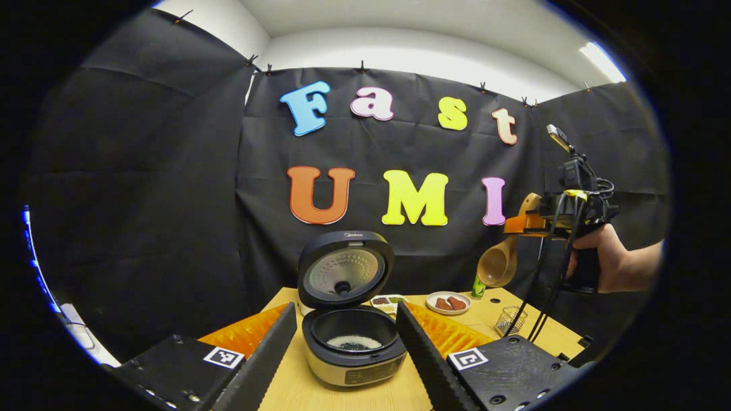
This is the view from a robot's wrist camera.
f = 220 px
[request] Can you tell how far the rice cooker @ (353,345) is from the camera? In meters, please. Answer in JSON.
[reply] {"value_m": 0.416}
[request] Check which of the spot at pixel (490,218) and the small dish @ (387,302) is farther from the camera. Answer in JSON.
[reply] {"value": "spot at pixel (490,218)"}
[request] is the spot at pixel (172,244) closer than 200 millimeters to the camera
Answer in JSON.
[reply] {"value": false}
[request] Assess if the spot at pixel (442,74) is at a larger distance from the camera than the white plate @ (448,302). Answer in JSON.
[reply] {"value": true}
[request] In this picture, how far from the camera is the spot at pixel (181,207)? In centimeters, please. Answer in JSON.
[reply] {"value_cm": 57.0}
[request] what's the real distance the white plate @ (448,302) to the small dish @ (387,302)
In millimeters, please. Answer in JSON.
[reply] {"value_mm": 250}
